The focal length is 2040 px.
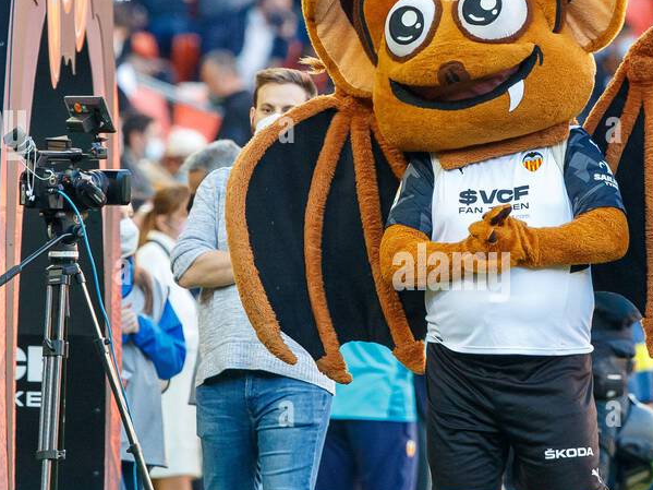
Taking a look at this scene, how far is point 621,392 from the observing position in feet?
25.5

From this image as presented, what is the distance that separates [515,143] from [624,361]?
6.85 feet

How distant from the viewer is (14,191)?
6.18 meters

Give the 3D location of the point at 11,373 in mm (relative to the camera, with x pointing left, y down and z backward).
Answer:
(944, 387, -6176)

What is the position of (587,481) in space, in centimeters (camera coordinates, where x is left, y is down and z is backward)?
(-75, 68, -581)

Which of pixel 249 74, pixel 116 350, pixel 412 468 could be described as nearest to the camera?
pixel 116 350

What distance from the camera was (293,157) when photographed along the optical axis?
6.39m

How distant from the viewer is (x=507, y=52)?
587 centimetres

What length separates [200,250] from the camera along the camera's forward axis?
674cm

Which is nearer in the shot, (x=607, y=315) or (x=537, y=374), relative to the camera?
(x=537, y=374)

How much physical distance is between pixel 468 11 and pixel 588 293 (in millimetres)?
892

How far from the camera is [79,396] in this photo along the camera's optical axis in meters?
7.12

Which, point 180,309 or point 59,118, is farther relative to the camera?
point 180,309

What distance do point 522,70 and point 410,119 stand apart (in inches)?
14.2

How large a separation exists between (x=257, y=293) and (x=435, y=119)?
795 millimetres

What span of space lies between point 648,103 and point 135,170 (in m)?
4.66

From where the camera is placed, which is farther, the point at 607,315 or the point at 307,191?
the point at 607,315

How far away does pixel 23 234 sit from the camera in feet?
24.2

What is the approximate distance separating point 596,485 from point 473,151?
1.04 m

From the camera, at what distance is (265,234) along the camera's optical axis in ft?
20.7

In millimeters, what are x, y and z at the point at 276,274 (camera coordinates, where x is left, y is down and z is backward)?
(154, 91, -6312)

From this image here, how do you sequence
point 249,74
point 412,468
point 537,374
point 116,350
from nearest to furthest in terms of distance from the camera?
point 537,374, point 116,350, point 412,468, point 249,74

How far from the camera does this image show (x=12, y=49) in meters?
6.14
